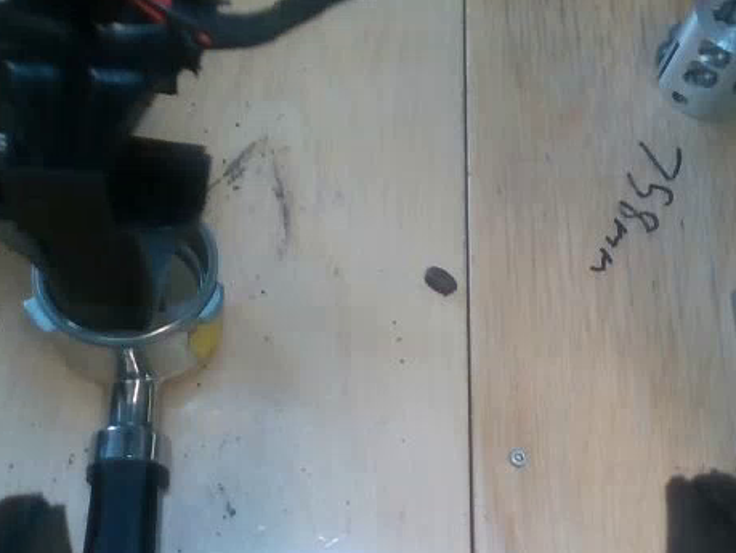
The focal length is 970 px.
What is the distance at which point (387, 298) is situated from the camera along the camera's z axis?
14.31 inches

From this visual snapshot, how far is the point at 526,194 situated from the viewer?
0.391m

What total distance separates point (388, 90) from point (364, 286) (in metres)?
0.091

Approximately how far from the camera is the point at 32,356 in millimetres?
339

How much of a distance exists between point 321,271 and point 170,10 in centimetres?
16.2

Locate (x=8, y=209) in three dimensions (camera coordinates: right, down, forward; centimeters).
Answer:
(-8.9, -1.7, 24.2)

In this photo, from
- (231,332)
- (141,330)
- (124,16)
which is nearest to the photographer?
(124,16)

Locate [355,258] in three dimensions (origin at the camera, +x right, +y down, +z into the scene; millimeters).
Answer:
(-5, -7, 370)

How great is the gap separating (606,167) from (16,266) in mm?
233

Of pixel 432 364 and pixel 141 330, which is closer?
pixel 141 330

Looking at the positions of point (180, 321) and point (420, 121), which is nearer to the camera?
point (180, 321)

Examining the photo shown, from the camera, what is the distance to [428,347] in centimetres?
35.6

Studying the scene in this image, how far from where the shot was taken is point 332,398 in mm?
343

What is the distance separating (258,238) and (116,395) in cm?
8.6

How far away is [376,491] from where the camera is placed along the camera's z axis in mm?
329

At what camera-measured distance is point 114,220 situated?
247mm

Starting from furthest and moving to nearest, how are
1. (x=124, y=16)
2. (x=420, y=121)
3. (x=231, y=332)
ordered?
(x=420, y=121), (x=231, y=332), (x=124, y=16)

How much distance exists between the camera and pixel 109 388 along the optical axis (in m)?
0.332

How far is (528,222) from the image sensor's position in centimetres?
38.5

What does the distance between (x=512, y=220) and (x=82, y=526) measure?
0.196 meters

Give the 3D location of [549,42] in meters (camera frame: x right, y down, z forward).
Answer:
(0.077, -0.100, 0.427)
